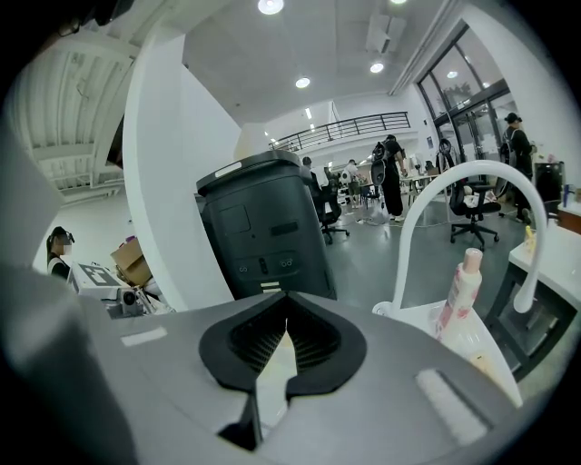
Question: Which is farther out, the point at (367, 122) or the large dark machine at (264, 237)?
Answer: the point at (367, 122)

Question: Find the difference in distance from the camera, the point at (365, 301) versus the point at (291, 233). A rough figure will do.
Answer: 342 millimeters

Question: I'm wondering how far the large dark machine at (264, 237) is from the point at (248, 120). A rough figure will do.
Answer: 6611 millimeters

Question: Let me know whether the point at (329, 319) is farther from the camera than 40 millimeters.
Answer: yes

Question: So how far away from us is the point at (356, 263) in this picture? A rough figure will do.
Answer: 1456 millimeters

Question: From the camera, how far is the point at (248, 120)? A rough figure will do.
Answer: 4939 millimeters

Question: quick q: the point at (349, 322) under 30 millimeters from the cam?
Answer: no

